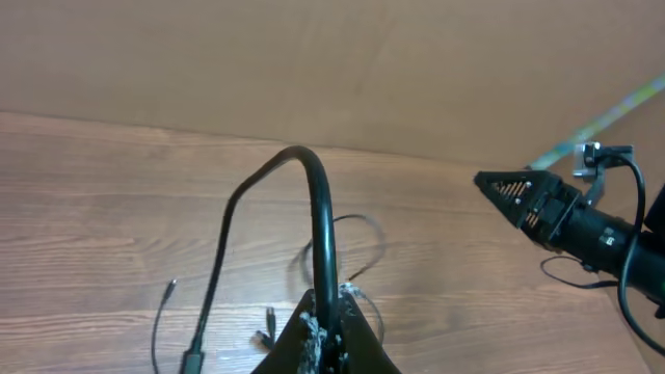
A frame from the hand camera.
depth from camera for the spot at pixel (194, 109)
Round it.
About 27 inches
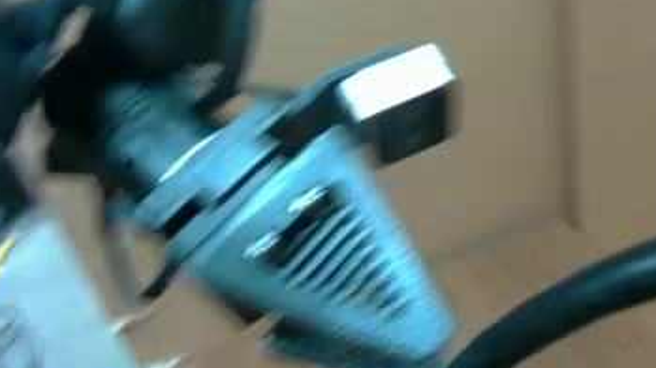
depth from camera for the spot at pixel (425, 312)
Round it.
About 8 inches
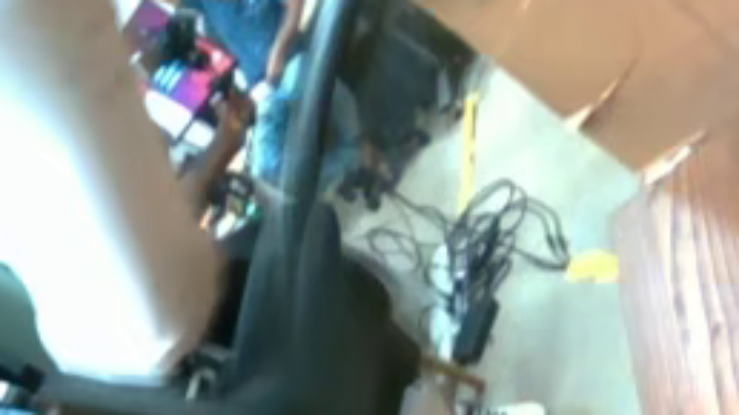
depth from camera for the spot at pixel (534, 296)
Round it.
About 109 inches
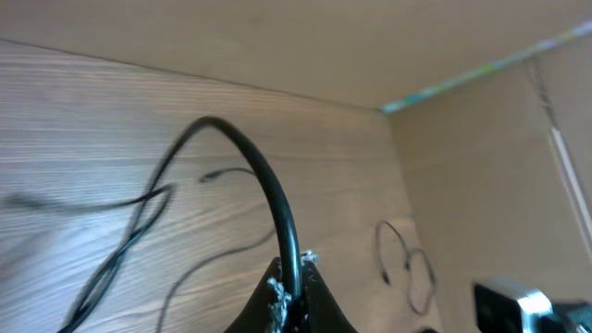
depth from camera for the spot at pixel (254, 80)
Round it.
About 26 inches
